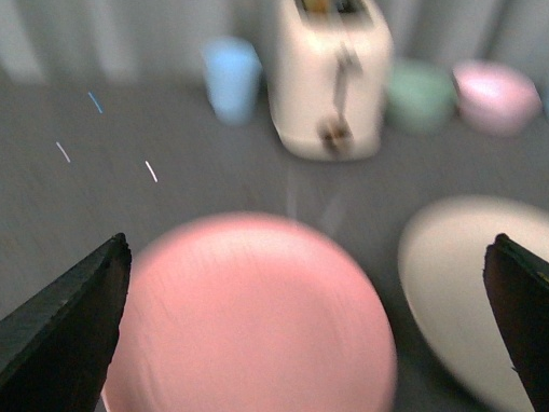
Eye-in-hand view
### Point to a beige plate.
<494, 293>

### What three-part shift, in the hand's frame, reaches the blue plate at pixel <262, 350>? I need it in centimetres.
No blue plate in view

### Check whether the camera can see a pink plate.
Yes

